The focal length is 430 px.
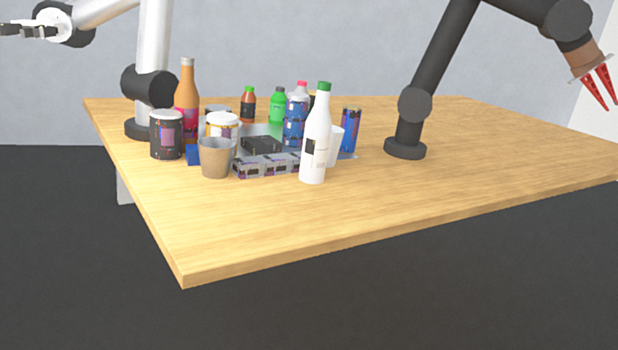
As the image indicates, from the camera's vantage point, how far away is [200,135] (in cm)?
121.1

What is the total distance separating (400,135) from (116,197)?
2084mm

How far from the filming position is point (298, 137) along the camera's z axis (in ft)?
3.95

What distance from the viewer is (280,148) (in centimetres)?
115.9

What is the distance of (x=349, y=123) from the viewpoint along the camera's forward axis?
1188 millimetres

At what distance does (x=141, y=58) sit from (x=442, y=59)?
77.9 centimetres

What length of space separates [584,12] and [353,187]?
67.4 cm

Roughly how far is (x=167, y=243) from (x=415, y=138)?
80.4cm

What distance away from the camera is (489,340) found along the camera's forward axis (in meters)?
1.94

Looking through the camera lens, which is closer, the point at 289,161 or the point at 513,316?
the point at 289,161

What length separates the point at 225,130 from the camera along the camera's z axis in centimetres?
102.1

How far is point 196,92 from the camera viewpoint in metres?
1.03

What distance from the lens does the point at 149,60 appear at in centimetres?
106.1

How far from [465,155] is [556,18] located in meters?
0.47

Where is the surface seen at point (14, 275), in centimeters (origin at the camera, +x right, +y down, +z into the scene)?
(-131.6, 45.2, 192.2)

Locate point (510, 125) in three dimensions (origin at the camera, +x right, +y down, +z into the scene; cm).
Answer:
(88.4, -21.9, 188.4)

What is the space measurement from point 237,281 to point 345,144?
45.71 inches

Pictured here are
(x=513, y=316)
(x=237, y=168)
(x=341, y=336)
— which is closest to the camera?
(x=237, y=168)

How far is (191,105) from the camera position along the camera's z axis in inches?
40.52

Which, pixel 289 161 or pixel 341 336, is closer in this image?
pixel 289 161

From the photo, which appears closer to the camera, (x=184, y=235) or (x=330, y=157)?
(x=184, y=235)

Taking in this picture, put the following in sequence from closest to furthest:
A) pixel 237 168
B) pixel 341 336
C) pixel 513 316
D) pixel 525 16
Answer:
pixel 237 168, pixel 525 16, pixel 341 336, pixel 513 316

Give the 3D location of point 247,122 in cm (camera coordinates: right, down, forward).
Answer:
(-19.8, -17.0, 138.1)
